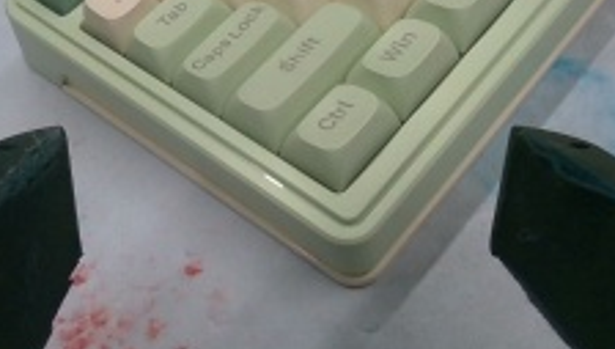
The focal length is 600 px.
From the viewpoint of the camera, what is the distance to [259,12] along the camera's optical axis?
15.4 centimetres

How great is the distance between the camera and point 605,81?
16.1 centimetres

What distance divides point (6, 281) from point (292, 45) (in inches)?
3.59

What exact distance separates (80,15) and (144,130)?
0.132 ft

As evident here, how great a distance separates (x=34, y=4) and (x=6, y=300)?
129mm

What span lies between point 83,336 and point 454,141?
0.335 feet

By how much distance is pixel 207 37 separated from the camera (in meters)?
0.153

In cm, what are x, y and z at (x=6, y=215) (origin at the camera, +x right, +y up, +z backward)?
(-4.1, -0.6, -7.8)

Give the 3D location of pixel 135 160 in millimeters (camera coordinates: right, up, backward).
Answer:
(-51, 4, -174)

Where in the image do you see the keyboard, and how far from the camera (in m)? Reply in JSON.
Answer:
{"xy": [333, 81], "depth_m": 0.143}

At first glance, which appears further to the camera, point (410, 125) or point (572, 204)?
point (410, 125)

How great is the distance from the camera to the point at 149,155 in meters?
0.175

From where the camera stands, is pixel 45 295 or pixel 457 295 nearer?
pixel 45 295

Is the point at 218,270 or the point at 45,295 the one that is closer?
the point at 45,295

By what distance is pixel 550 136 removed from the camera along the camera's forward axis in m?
0.101

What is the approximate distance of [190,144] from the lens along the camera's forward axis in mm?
147

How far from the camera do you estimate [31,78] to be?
8.02 inches

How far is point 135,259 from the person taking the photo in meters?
0.156
